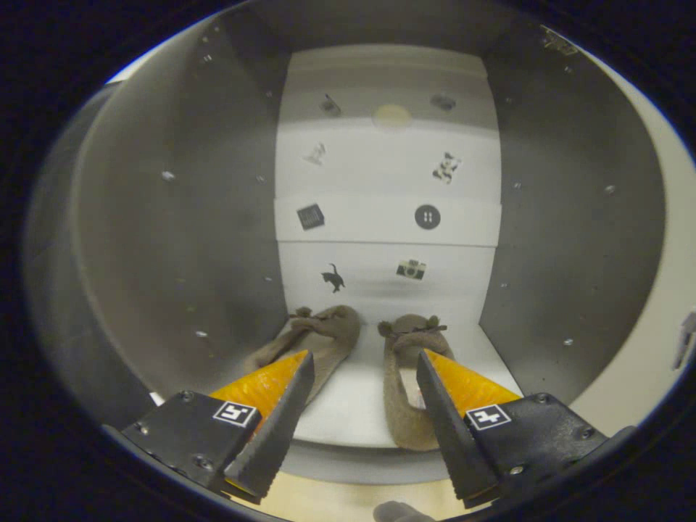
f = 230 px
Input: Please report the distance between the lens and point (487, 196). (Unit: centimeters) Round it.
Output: 30 cm
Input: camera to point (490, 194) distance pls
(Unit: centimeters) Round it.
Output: 30 cm
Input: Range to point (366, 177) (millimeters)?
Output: 315 mm
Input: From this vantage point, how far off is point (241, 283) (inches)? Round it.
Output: 10 in
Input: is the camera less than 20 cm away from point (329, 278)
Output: No
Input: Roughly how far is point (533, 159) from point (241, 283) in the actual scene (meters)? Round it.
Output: 0.40 m
